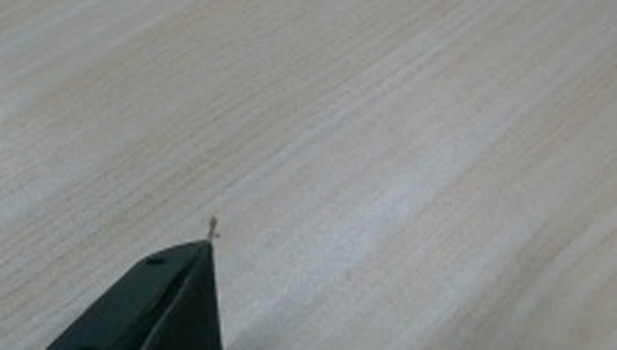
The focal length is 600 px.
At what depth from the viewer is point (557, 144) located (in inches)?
5.52

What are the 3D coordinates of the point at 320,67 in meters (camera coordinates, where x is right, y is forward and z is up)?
(0.004, 0.153, 0.026)

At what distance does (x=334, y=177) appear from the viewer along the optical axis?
5.35 inches

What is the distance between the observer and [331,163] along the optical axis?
13.8 centimetres

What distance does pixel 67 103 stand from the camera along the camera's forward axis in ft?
0.482

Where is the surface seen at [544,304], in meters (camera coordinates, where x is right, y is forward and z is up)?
(0.050, 0.119, -0.027)

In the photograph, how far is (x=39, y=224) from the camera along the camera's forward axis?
131mm

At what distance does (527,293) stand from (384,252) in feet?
0.104

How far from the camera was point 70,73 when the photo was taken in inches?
5.97

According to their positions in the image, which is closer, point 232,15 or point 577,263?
point 577,263

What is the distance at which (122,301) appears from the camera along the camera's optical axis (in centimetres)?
7.5

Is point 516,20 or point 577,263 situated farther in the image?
point 516,20

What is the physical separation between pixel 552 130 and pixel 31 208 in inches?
4.68

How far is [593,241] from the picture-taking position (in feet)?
0.415

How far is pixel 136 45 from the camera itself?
0.156m

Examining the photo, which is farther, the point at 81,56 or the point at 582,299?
the point at 81,56

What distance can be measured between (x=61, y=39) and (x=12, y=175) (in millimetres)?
39

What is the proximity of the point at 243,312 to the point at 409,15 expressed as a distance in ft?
0.299

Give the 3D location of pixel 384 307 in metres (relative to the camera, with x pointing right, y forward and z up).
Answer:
(0.016, 0.120, -0.027)

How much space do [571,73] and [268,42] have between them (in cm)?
7.9

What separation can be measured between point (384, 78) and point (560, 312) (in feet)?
0.231
